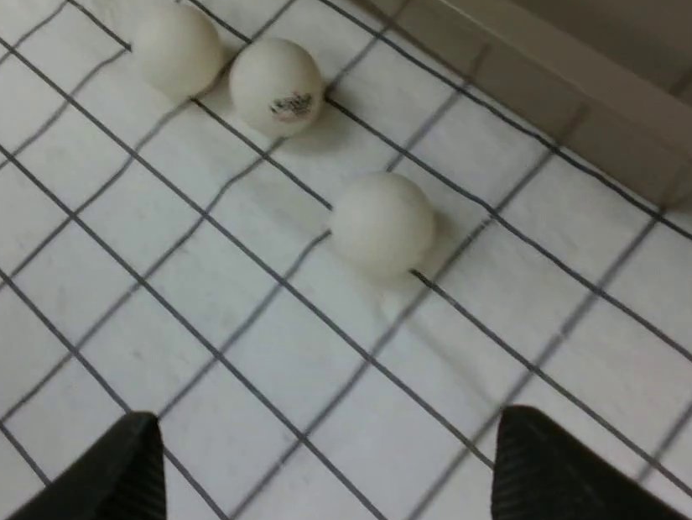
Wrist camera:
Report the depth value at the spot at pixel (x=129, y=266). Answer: 33.1 centimetres
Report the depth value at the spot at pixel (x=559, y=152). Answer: 32.5 centimetres
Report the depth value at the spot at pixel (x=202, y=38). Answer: 33.7 centimetres
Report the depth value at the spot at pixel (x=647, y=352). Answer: 28.4 centimetres
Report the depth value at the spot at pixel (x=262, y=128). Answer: 33.0 centimetres
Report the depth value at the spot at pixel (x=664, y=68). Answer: 33.4 centimetres
